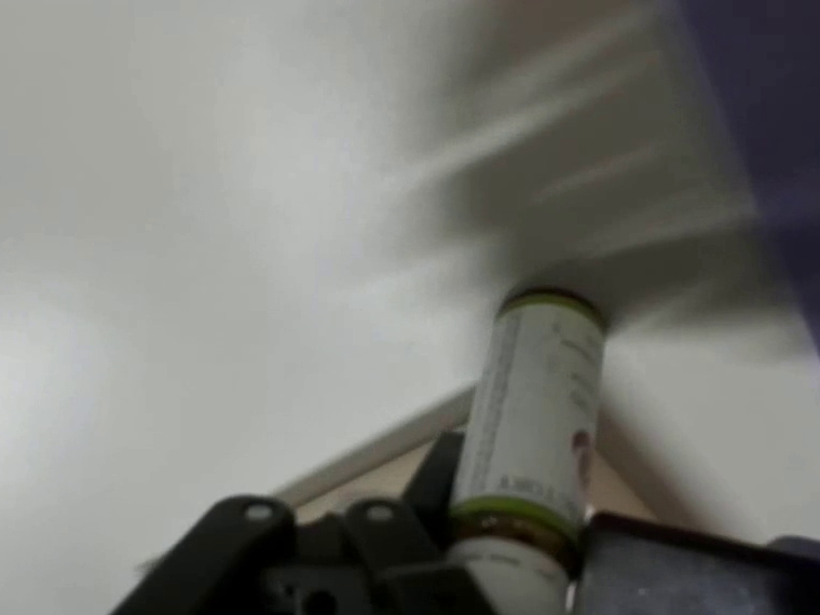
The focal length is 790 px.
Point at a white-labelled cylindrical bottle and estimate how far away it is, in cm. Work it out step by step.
Pixel: (534, 400)
Edge pixels: (461, 454), (587, 476)
Size in pixels = √((587 - 461)² + (476 - 454)²) = 128 px
Real size ≈ 2.2 cm
Depth = focal length × real size / size in pixels = 790 × 2.2 / 128 = 13.6 cm
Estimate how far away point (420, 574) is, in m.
0.099
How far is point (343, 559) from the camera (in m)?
0.121
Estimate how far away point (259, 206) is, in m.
0.178
